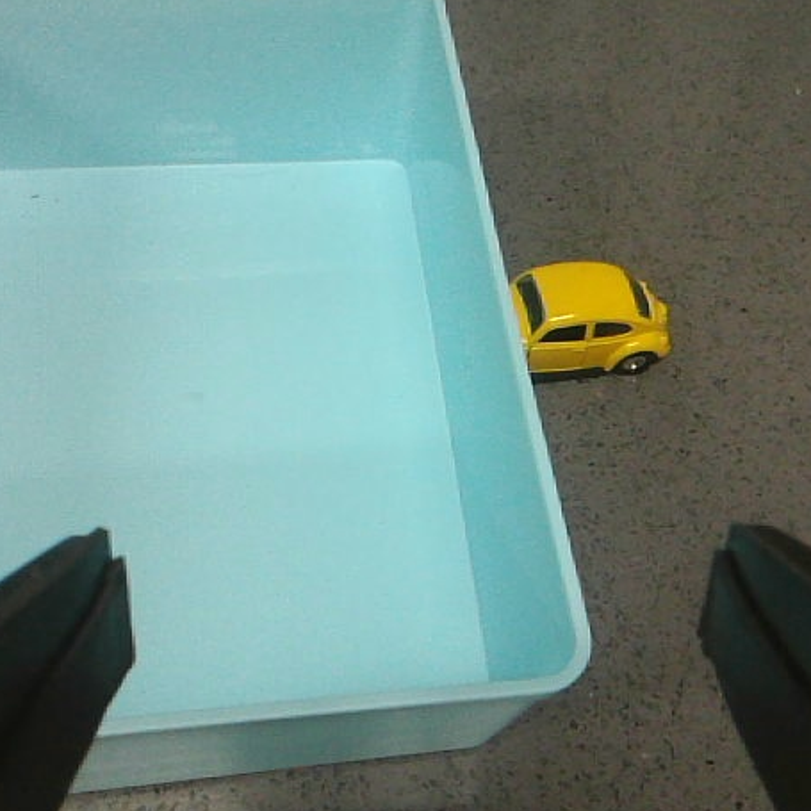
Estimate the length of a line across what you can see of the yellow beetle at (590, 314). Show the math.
Physical size: about 4.6 cm
Opposite edges: (590, 262), (590, 368)
Size in pixels = 368 - 262 = 106 px
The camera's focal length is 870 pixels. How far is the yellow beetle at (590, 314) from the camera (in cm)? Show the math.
Depth = focal length * physical size / size in pixels = 870 * 4.6 / 106 = 37.8 cm
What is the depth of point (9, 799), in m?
0.08
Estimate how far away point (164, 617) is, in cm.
32.3
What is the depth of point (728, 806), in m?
0.30
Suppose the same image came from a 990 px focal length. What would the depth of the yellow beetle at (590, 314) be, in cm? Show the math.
Depth = focal length * physical size / size in pixels = 990 * 4.6 / 106 = 43.0 cm
